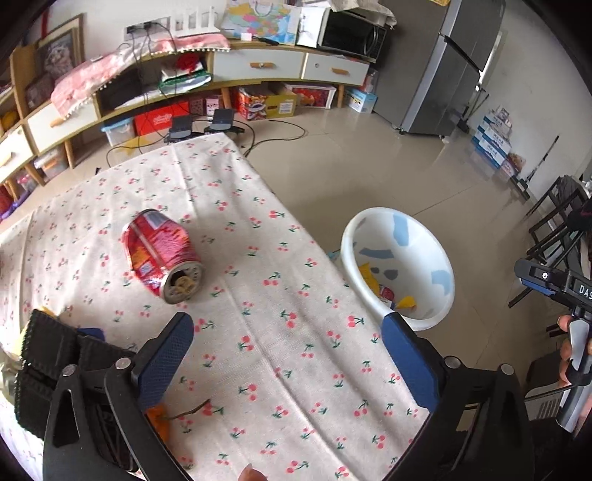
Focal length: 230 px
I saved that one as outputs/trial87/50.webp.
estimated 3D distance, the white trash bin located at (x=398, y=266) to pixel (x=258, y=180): 29.7 centimeters
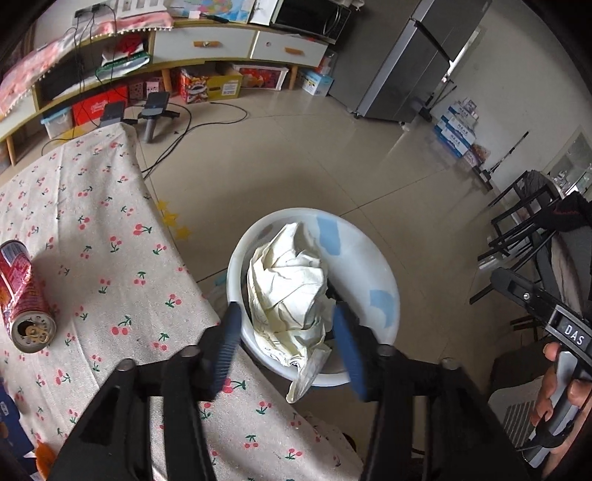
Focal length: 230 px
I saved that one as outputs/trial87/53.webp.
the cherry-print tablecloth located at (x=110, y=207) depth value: 17.1 centimeters
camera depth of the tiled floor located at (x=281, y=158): 80.1 centimeters
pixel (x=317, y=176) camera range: 81.7 centimeters
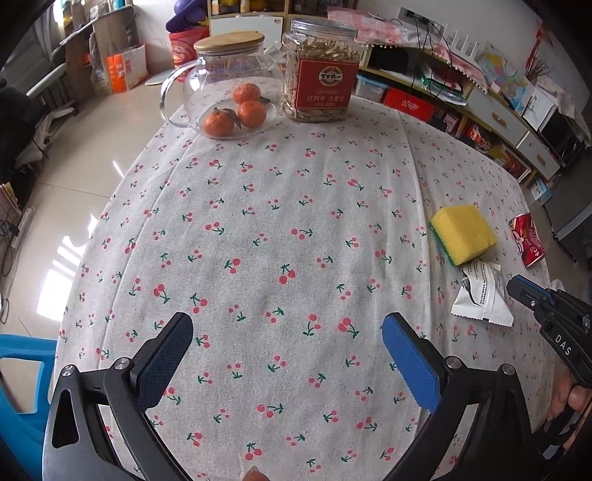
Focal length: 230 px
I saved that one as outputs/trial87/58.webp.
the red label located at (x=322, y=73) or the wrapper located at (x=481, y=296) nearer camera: the wrapper
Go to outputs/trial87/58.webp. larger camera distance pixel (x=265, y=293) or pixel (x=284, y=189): pixel (x=284, y=189)
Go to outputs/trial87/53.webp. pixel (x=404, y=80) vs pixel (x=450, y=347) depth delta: 47.5 centimeters
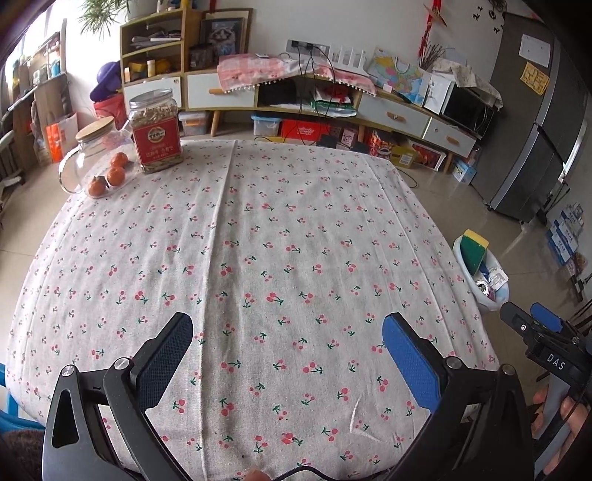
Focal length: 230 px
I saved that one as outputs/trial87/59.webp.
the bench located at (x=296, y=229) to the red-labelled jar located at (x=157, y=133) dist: 29.5 centimeters
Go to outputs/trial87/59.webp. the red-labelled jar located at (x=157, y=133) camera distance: 30.8 centimeters
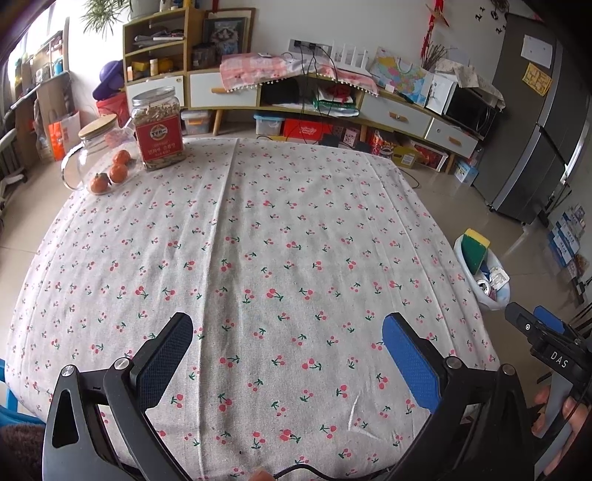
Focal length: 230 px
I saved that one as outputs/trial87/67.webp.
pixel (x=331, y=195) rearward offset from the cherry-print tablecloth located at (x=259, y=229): 7.0 centimeters
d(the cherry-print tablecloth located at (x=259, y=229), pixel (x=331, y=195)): 14.7 centimeters
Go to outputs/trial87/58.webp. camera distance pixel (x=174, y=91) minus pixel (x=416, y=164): 63.0 centimeters
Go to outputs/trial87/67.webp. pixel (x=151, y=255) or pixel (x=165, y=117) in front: pixel (x=151, y=255)
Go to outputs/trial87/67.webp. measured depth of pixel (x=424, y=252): 32.0 centimeters
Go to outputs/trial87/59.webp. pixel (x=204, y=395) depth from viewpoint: 16.3 centimeters
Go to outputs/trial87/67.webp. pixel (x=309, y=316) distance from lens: 23.4 centimeters
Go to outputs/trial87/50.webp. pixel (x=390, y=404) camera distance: 16.7 centimeters
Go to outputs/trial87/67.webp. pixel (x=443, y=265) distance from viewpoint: 31.5 centimeters
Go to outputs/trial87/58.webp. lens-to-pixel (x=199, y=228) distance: 19.6 centimeters
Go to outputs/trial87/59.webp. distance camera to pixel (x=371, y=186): 41.6 centimeters
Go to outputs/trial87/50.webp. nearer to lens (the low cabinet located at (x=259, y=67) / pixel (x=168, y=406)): pixel (x=168, y=406)
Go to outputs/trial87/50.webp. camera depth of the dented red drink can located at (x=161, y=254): 18.2 centimeters
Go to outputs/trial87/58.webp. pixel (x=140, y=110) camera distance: 78.6 centimeters
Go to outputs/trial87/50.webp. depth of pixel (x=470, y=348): 54.7 centimeters
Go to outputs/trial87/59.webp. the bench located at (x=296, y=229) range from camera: 31.6 centimeters
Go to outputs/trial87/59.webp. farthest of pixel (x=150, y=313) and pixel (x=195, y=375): pixel (x=150, y=313)
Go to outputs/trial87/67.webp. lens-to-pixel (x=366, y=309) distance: 24.7 centimeters
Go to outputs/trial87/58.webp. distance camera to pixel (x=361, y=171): 24.4 centimeters
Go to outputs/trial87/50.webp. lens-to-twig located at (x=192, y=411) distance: 13.8 centimeters
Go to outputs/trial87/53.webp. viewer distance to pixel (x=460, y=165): 197.2 centimeters
